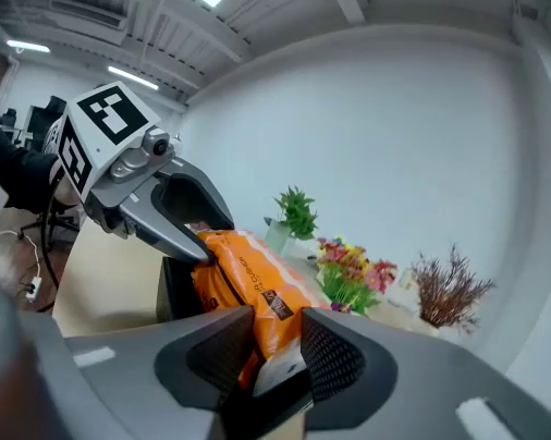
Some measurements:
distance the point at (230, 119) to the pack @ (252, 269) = 232.8 cm
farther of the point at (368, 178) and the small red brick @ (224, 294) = no small red brick in view
